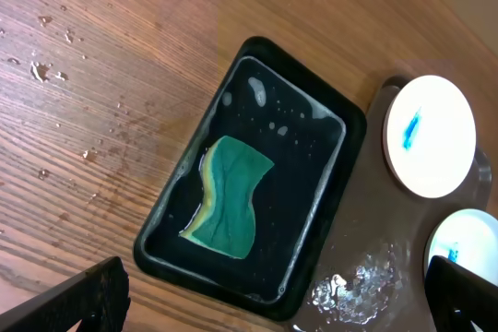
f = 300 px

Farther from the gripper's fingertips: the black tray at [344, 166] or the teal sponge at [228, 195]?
black tray
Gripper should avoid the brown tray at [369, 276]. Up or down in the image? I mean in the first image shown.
up
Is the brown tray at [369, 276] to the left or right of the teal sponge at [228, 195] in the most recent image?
right
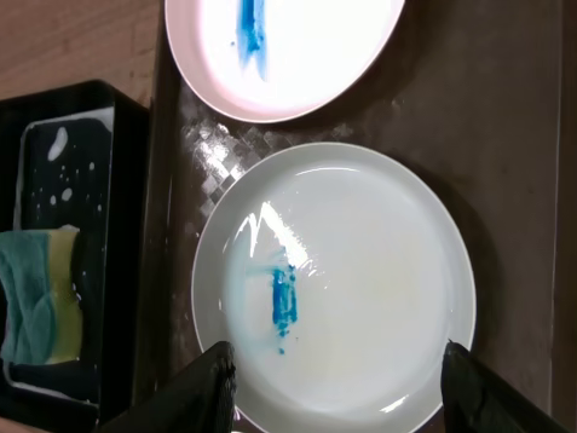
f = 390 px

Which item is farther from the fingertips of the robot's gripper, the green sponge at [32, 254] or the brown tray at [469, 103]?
green sponge
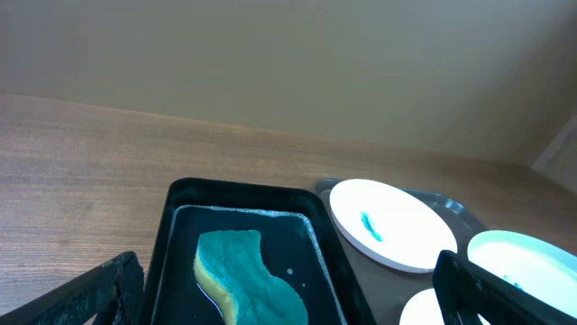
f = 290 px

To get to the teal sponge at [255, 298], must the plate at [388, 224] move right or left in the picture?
left
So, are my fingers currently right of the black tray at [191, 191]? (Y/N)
Y
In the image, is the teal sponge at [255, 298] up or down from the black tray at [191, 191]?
down
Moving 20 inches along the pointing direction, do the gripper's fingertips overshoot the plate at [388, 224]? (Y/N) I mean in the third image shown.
Y
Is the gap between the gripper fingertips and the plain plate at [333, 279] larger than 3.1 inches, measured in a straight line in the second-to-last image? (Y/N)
Y
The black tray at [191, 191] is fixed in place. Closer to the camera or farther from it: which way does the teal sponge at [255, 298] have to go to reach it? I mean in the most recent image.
farther
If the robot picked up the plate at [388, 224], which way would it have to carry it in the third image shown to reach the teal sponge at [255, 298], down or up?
down
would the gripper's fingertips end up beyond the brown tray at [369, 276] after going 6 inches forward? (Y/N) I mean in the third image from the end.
N
